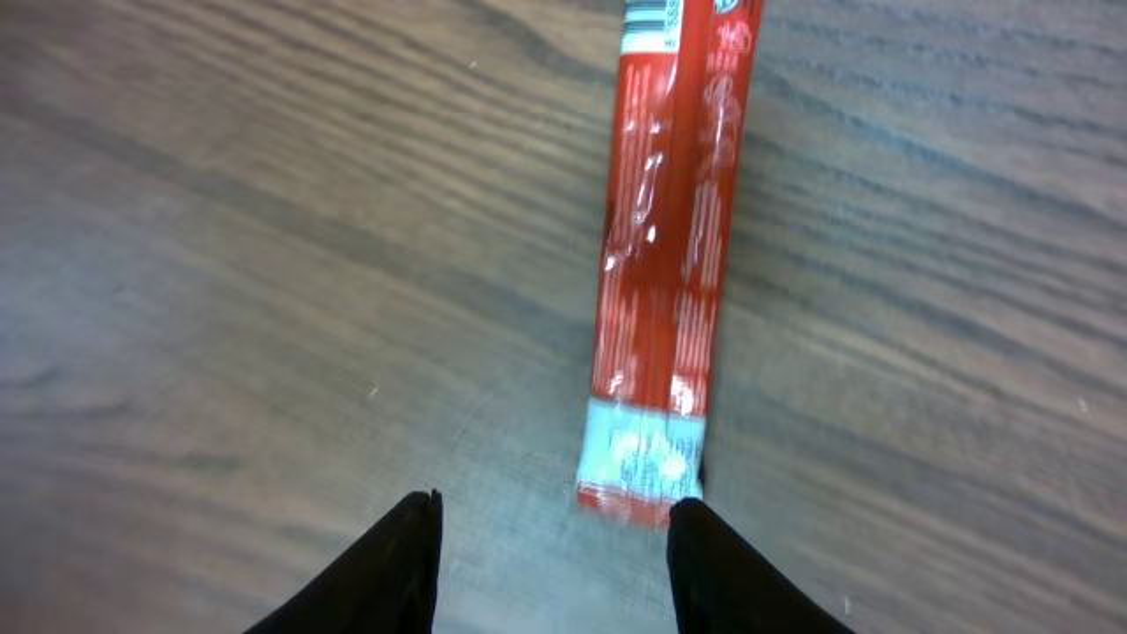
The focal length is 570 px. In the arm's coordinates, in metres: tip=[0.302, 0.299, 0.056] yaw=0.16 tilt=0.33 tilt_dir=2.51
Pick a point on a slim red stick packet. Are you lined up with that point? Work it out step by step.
Slim red stick packet: at (691, 36)
Spot straight below the gripper: (608, 414)
Gap right in the picture ≈ 0.016 m
Gap up in the picture ≈ 0.089 m
Picture right, in the arm's axes = (cos(yaw), sin(yaw)) = (cos(0.16), sin(0.16)) = (0.987, 0.159)
Picture up, in the arm's axes = (-sin(yaw), cos(yaw)) = (-0.159, 0.987)
Move = gap right × picture right + gap up × picture up = 0.016 × (0.987, 0.159) + 0.089 × (-0.159, 0.987) = (0.002, 0.090) m
New position = tip + move = (0.302, 0.299) + (0.002, 0.090) = (0.304, 0.389) m
Distance to move = √(0.002² + 0.090²) = 0.090 m
Lined up (within 0.02 m)? 0.090 ≥ 0.02, so no
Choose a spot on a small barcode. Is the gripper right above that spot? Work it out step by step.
Small barcode: at (652, 32)
Spot straight below the gripper: (608, 414)
Gap right in the picture ≈ 0.008 m
Gap up in the picture ≈ 0.090 m
Picture right, in the arm's axes = (cos(yaw), sin(yaw)) = (cos(0.16), sin(0.16)) = (0.987, 0.159)
Picture up, in the arm's axes = (-sin(yaw), cos(yaw)) = (-0.159, 0.987)
Move = gap right × picture right + gap up × picture up = 0.008 × (0.987, 0.159) + 0.090 × (-0.159, 0.987) = (-0.006, 0.090) m
New position = tip + move = (0.302, 0.299) + (-0.006, 0.090) = (0.296, 0.389) m
Distance to move = √((-0.006)² + 0.090²) = 0.090 m
Lined up (within 0.02 m)? 0.090 ≥ 0.02, so no
